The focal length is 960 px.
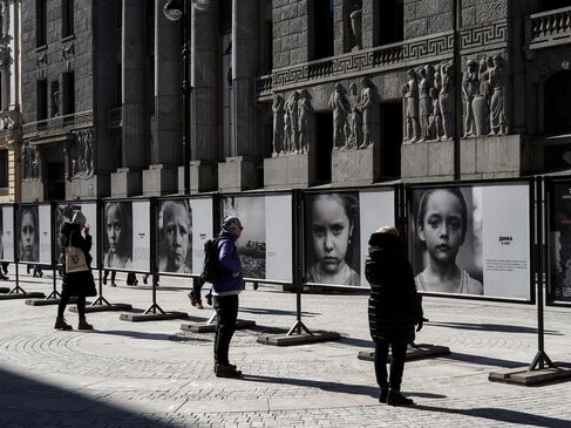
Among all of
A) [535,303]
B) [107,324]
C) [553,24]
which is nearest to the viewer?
[535,303]

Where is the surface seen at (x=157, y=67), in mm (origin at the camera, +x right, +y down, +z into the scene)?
(-5029, -5767, 37654)

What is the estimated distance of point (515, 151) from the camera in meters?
23.7

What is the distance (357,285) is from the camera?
518 inches

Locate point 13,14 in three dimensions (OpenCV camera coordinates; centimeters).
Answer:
(-1417, -1038, 4978)

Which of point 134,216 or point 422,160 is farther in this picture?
point 422,160

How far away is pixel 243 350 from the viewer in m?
13.4

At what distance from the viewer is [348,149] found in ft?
94.0

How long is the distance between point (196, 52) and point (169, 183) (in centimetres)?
564

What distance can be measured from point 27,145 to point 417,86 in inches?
1073

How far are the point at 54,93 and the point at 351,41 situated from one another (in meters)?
21.4

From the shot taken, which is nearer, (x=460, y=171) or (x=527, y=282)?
(x=527, y=282)

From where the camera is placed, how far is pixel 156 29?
37685 millimetres

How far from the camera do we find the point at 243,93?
3340cm

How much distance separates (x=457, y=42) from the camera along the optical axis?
82.5 ft

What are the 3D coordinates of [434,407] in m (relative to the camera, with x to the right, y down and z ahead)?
(1.45, 1.88, 9.32)

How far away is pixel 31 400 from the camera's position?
9.94 m

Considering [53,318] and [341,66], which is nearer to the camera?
[53,318]

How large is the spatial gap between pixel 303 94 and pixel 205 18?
6.74 meters

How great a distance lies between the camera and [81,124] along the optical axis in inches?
1702

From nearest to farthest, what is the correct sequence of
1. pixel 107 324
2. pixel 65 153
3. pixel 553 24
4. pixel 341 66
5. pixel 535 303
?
1. pixel 535 303
2. pixel 107 324
3. pixel 553 24
4. pixel 341 66
5. pixel 65 153

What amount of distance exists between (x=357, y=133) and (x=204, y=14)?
982 cm

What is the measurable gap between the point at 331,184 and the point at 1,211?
34.4 ft
